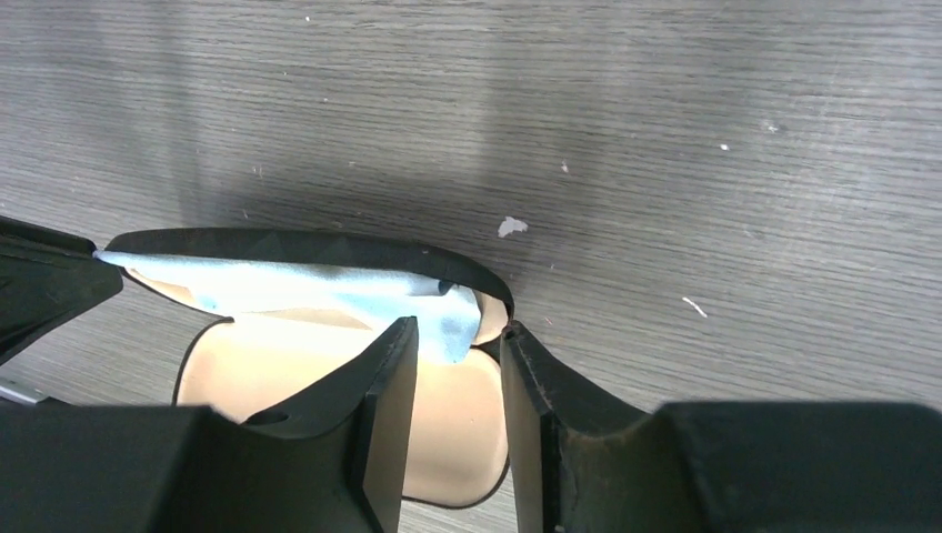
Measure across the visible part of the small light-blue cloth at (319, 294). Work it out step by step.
Actual span ≈ 13.0 cm
Endpoints: (121, 252), (478, 329)
Apparent span = √((478 - 121)² + (329 - 252)²) = 365 px
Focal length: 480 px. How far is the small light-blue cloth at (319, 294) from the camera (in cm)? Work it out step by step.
Distance = focal length · actual span / apparent span = 480 · 13.0 / 365 = 17.1 cm
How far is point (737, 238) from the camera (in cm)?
14.1
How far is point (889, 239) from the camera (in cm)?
12.9
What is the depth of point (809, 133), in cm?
12.5
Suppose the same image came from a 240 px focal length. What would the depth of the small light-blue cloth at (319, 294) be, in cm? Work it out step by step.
Distance = focal length · actual span / apparent span = 240 · 13.0 / 365 = 8.5 cm
